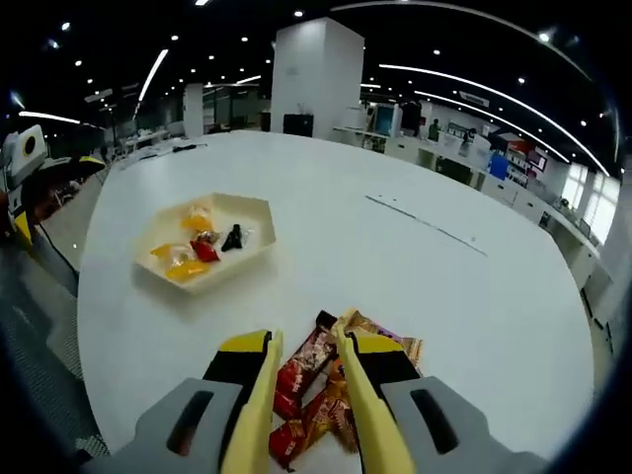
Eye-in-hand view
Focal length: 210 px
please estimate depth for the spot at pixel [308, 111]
2.491 m

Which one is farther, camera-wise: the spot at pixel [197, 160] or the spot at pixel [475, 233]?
the spot at pixel [197, 160]

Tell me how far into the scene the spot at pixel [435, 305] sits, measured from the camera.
0.208 m

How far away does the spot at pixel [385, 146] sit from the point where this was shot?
2.080 m

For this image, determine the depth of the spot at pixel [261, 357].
0.076 m

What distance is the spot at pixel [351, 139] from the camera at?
2.760 m

